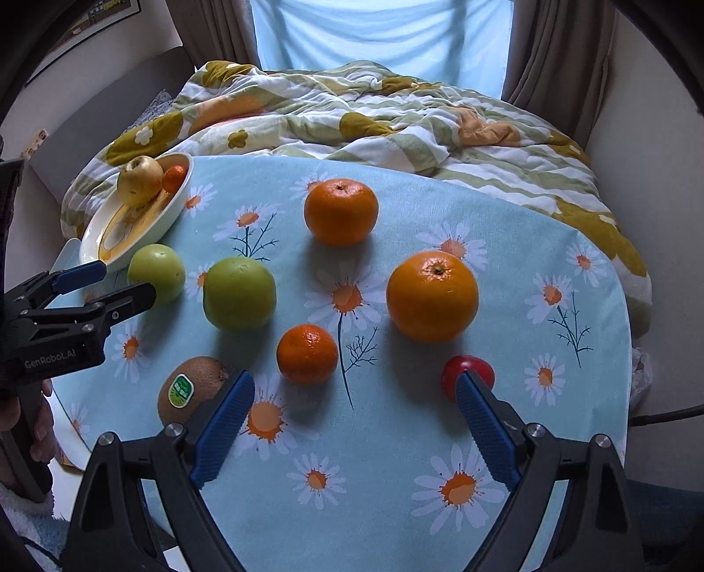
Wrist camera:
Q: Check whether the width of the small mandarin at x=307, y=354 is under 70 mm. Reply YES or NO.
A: YES
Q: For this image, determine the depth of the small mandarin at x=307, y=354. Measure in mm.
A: 147 mm
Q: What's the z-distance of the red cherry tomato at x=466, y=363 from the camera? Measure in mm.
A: 146 mm
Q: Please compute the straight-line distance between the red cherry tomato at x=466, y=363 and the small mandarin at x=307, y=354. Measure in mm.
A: 92 mm
